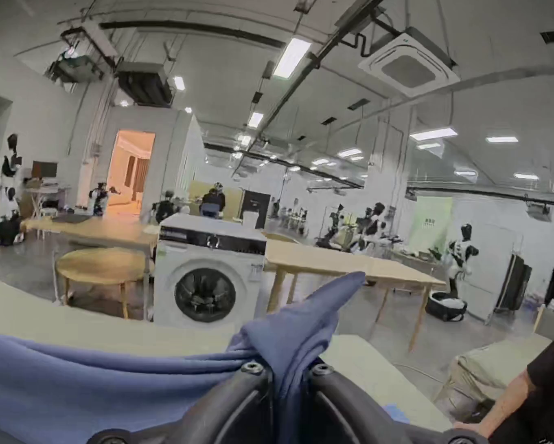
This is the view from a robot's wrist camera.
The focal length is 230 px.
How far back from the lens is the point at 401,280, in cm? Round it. Looks like 152 centimeters.
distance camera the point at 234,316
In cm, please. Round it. Close to 124 centimeters.
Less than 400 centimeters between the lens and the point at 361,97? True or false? false
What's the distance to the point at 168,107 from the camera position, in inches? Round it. 207 inches from the camera.
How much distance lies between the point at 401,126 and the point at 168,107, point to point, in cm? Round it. It's about 648 centimeters.
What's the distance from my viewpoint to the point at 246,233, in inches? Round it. Around 50 inches.
